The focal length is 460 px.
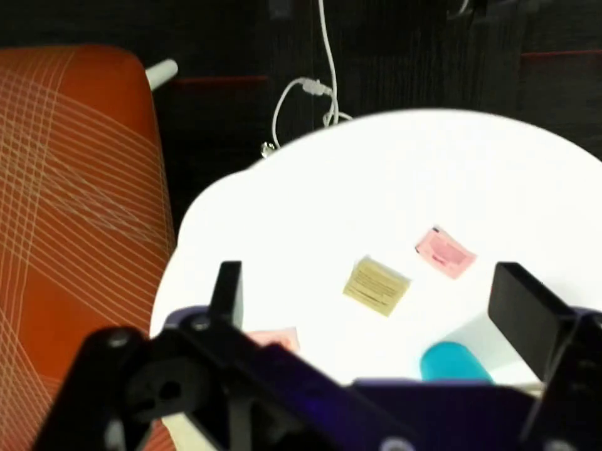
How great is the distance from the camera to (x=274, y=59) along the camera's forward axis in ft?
3.722

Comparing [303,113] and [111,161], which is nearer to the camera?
[111,161]

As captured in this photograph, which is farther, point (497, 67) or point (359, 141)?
point (497, 67)

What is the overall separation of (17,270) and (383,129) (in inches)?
27.21

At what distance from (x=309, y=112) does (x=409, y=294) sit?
76.3 cm

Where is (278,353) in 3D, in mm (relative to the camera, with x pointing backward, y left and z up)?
(-96, 5, -27)

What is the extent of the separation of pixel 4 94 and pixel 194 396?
0.770m

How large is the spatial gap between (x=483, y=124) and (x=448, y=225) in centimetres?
10.6

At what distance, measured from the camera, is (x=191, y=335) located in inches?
4.28

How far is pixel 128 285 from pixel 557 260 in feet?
2.132

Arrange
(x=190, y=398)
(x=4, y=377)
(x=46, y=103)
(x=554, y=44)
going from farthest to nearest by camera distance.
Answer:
(x=554, y=44) → (x=4, y=377) → (x=46, y=103) → (x=190, y=398)

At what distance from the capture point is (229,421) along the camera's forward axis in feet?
0.321

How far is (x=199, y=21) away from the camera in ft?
3.629

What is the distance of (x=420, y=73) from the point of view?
1136 millimetres

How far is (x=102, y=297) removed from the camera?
2.639ft

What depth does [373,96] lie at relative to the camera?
115.6 centimetres

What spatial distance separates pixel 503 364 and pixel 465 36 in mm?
838

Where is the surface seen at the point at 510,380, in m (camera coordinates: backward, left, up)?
(-0.559, -0.248, -0.185)

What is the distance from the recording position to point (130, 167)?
743 millimetres

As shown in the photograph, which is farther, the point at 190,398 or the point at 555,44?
the point at 555,44

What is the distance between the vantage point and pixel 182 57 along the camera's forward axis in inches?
44.56

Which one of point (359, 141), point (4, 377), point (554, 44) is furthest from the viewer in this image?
point (554, 44)

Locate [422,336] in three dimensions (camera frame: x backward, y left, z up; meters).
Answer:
(-0.532, -0.138, -0.127)
